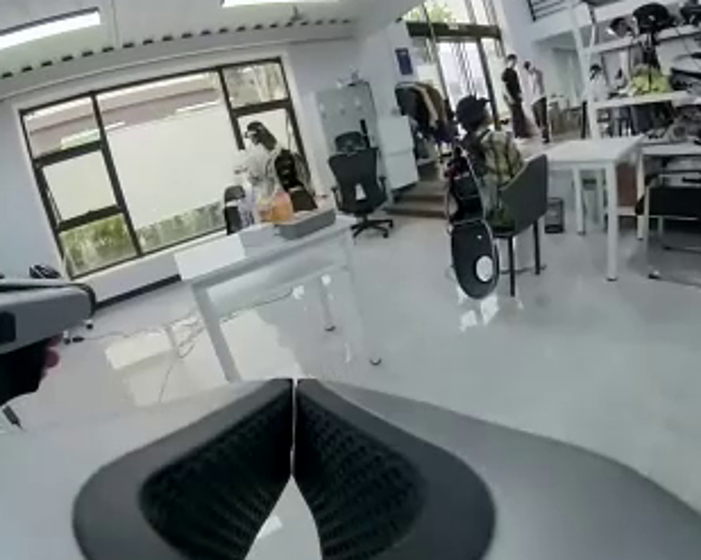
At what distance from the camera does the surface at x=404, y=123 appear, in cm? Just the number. 468
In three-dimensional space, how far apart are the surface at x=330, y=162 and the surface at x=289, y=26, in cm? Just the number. 234
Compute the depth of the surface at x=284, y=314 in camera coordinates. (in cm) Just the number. 261
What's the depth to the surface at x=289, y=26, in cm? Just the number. 384
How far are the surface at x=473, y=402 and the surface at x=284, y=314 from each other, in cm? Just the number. 157
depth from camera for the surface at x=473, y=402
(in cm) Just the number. 145
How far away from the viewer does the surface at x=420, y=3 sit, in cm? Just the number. 344
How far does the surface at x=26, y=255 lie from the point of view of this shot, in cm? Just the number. 297
